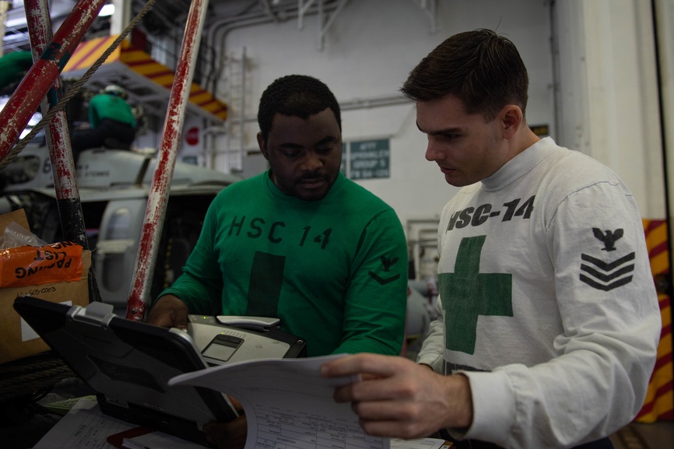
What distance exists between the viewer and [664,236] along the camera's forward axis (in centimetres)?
284

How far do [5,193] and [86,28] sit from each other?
12.0ft

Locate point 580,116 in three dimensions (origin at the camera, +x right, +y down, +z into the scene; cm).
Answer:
(187, -83, 345)

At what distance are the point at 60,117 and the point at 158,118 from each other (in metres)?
7.70

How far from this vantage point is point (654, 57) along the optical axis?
293 centimetres

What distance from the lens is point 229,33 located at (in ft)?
26.0

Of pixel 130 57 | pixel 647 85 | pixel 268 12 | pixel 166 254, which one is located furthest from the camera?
pixel 268 12

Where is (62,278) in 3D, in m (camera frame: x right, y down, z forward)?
(-0.60, 0.12, 0.99)

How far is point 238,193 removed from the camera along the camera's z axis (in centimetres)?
144

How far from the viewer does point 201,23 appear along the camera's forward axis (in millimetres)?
1286

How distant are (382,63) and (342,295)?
20.5ft

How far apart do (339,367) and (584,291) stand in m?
0.42

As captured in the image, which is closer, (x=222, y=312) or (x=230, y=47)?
(x=222, y=312)

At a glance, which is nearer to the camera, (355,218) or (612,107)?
(355,218)

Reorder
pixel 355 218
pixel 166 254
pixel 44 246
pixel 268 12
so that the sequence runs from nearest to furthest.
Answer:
pixel 44 246, pixel 355 218, pixel 166 254, pixel 268 12

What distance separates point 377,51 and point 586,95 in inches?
168

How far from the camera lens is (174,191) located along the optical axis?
3.44 m

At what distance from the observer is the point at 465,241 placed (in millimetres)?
1047

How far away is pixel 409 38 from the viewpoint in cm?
671

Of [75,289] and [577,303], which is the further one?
[75,289]

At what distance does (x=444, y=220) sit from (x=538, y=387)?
2.29 ft

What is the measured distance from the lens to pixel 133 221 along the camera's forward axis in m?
3.47

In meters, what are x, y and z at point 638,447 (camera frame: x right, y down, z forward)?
(1.66, 1.23, 2.43)
